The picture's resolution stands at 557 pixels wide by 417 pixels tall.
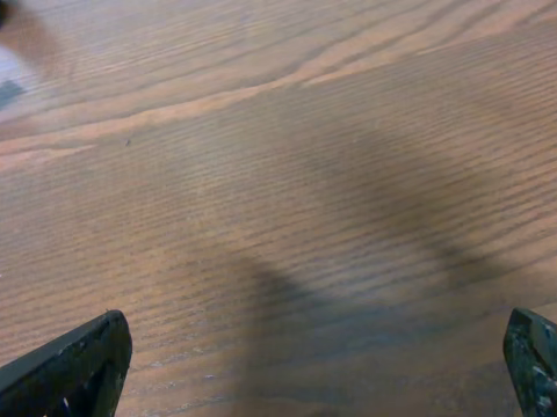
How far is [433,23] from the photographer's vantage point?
24.9 cm

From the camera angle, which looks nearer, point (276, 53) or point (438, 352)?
point (438, 352)

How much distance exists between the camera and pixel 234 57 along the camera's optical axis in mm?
275

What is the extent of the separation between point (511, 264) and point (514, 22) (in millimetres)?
176

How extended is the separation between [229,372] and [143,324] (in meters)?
0.05

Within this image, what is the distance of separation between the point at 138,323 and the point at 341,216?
108 millimetres

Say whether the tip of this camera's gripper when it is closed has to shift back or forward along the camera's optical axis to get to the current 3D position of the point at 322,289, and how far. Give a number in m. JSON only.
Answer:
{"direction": "forward", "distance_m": 0.073}

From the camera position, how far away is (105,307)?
188mm

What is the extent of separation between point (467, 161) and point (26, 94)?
322 millimetres

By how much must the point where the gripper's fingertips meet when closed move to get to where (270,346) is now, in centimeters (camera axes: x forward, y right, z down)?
(6.5, -1.1, 2.4)

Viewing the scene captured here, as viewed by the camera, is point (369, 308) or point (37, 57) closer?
point (369, 308)

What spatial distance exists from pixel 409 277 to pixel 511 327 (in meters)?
0.07

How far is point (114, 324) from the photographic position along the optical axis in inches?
3.66

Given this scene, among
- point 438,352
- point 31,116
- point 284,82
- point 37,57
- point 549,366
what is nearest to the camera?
point 549,366

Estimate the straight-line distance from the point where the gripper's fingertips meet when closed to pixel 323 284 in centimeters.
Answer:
7.5

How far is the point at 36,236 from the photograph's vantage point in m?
0.22

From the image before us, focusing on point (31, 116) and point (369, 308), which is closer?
point (369, 308)

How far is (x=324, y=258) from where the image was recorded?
0.574 ft

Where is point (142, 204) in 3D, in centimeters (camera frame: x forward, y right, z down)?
(21.8, -7.6, -0.2)

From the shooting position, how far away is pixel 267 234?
0.19 metres

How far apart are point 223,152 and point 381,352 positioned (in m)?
0.14

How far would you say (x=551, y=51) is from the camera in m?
0.21

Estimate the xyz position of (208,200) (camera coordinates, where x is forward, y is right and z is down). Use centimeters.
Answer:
(20.9, -3.8, -0.4)

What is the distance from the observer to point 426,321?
0.15m

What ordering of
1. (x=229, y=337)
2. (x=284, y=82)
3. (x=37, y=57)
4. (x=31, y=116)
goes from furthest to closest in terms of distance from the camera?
(x=37, y=57)
(x=31, y=116)
(x=284, y=82)
(x=229, y=337)

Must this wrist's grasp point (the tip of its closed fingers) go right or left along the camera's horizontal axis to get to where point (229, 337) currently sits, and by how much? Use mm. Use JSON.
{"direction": "left", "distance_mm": 29}

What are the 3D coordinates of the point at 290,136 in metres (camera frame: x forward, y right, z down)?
(0.221, 0.008, -0.043)
